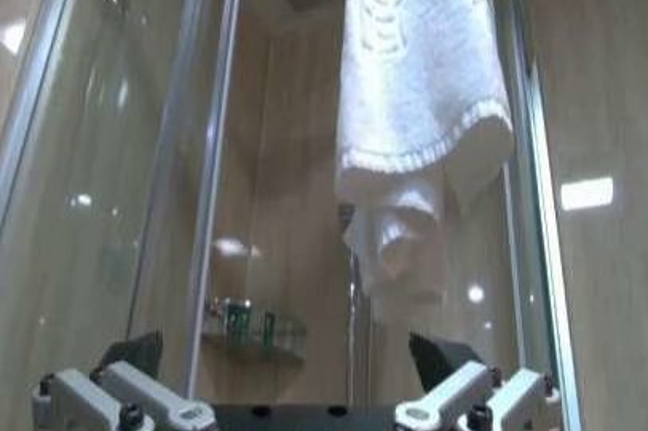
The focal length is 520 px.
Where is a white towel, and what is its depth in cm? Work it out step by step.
Pixel: (423, 120)
Edge pixels: (343, 49), (495, 49)
Size in pixels = 495 − 343 = 152 px
True size ≈ 18.0 cm
Depth = focal length × true size / size in pixels = 520 × 18.0 / 152 = 61.6 cm
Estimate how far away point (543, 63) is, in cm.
139.2
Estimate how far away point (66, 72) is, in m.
1.050
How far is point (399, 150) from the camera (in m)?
0.595
